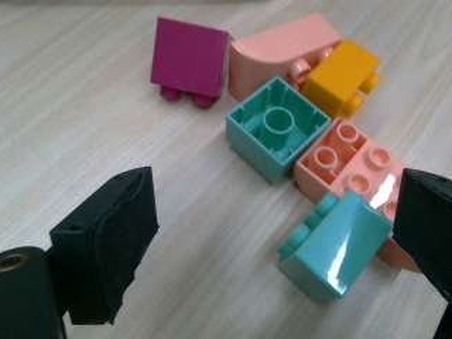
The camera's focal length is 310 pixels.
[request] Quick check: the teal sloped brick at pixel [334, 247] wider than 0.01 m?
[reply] yep
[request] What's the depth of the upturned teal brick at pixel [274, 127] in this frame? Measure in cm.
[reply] About 13.5 cm from the camera.
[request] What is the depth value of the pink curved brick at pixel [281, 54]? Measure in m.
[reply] 0.131 m or so.
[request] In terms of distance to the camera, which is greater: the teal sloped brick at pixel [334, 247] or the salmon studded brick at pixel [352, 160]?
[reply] The farther one is the salmon studded brick.
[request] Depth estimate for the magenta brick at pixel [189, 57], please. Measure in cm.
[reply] Maybe 13.6 cm.
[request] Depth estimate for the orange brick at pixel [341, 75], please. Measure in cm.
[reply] 12.9 cm, roughly.
